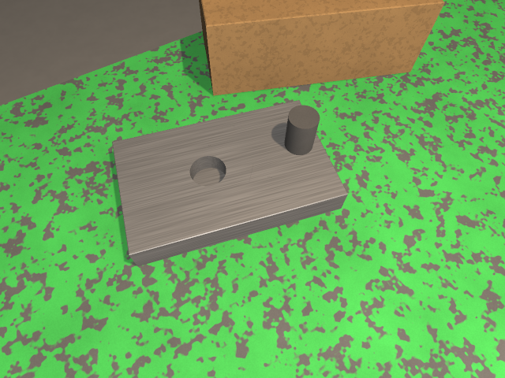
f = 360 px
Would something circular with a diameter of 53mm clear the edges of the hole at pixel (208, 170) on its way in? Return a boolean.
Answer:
False
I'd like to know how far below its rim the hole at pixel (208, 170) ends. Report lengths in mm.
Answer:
16
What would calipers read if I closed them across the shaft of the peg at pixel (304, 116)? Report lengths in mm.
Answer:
22
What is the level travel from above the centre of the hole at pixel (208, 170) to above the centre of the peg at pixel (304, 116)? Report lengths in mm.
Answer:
74
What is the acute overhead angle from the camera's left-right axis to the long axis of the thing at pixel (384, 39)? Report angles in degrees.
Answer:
10
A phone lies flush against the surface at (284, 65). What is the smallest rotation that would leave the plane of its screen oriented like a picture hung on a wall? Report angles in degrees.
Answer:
0
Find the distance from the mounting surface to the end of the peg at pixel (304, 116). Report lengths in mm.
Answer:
31
